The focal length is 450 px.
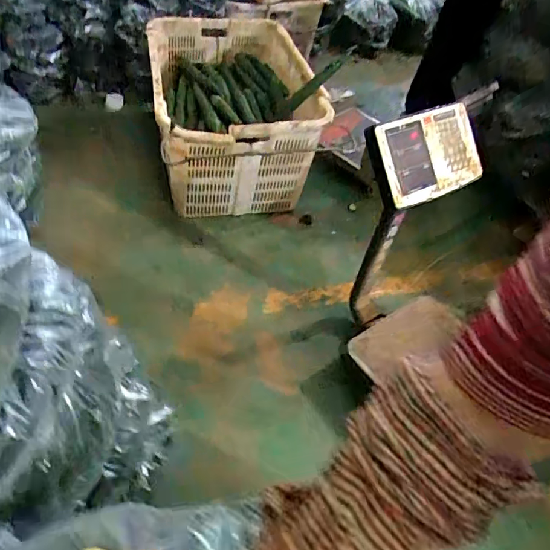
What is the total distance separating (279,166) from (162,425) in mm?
804

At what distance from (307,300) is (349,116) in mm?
880

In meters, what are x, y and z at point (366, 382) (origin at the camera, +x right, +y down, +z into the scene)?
(0.210, 0.249, 1.104)

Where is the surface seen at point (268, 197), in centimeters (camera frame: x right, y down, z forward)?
(-2.2, -24.8, 141.5)

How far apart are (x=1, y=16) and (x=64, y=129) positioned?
0.45m

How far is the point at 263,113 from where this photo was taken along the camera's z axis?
4.663 feet

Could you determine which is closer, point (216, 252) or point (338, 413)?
point (338, 413)

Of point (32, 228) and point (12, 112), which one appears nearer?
point (12, 112)

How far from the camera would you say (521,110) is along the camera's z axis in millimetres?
1415

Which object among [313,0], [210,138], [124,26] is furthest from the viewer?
[313,0]

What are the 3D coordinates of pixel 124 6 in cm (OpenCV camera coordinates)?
(-53.2, -94.8, 147.2)

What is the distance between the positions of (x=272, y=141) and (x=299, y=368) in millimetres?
601

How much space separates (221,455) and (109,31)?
1.50 m

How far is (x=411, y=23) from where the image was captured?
2.26 metres

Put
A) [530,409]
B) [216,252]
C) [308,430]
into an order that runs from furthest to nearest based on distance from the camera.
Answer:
1. [216,252]
2. [308,430]
3. [530,409]

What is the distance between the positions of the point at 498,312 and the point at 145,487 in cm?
75.1

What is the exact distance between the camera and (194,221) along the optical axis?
1461 mm

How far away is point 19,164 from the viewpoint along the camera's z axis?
45.29 inches

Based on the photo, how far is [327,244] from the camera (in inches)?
59.72

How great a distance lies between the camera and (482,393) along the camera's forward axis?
0.961 feet

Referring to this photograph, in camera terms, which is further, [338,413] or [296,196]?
[296,196]

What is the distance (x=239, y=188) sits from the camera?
135.9 cm

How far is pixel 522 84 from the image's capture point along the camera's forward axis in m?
1.36
